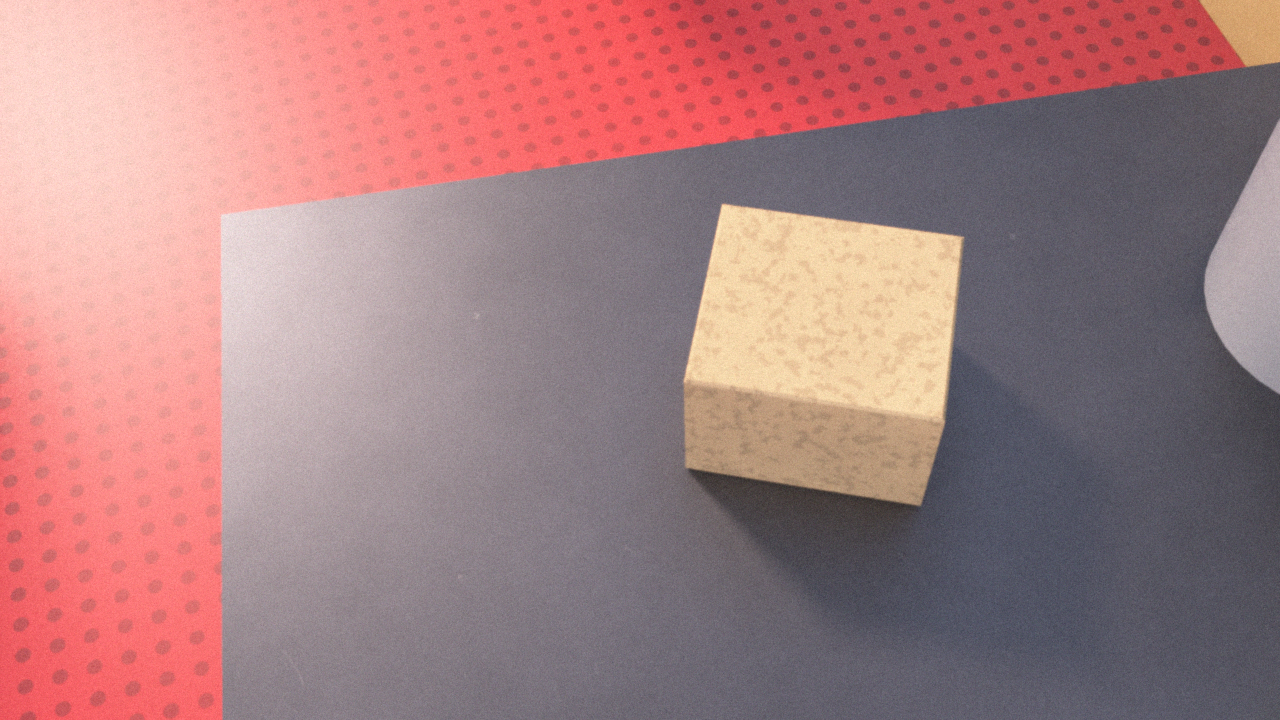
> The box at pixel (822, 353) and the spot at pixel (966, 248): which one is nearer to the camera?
box at pixel (822, 353)
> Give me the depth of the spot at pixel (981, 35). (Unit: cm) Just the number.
49.7
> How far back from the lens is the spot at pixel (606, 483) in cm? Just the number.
40.9
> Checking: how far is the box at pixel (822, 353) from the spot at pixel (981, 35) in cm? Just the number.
18.1
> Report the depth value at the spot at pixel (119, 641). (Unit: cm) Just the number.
39.1
